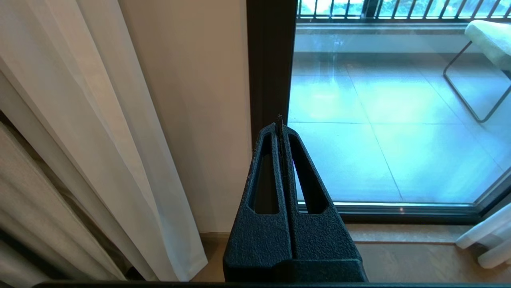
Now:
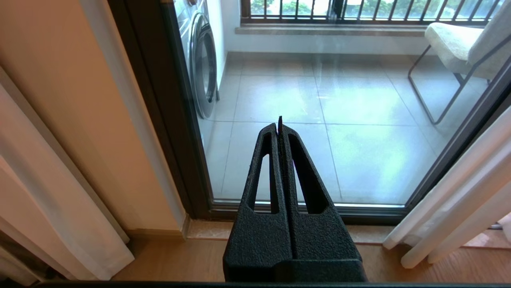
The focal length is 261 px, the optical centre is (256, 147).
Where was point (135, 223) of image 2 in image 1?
[209, 227]
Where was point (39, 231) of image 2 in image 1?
[147, 238]
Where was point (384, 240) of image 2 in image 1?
[457, 239]
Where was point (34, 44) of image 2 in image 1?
[173, 50]
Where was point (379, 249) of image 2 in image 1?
[453, 249]
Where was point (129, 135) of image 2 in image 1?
[235, 140]
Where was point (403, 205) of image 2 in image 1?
[469, 204]
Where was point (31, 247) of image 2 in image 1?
[133, 253]
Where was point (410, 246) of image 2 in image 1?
[485, 245]
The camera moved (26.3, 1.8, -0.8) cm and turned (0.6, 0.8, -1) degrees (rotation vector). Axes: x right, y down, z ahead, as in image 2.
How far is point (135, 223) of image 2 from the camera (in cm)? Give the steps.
Match in image 1: (209, 227)
Lens distortion: small
With the camera's turn undone = (209, 227) rotated by (-0.6, -0.8, 1) degrees = (204, 229)
Parallax in x = 204 - 135 = 69 px
Pixels from centre = 204 - 256 = -52 px
Depth = (focal length * move right - pixels from centre * move ahead) / parallax = (261 * 26.3 - (-52) * (-0.8)) / 69 = (6864.3 - 41.6) / 69 = 6822.7 / 69 = 98.9 cm
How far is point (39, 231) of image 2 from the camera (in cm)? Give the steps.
Match in image 1: (147, 238)
Lens distortion: small
With the camera's turn undone = (147, 238) rotated by (-0.6, -0.8, 1) degrees = (141, 240)
Parallax in x = 141 - 39 = 102 px
Pixels from centre = 141 - 256 = -115 px
Depth = (focal length * move right - pixels from centre * move ahead) / parallax = (261 * 26.3 - (-115) * (-0.8)) / 102 = (6864.3 - 92) / 102 = 6772.3 / 102 = 66.4 cm
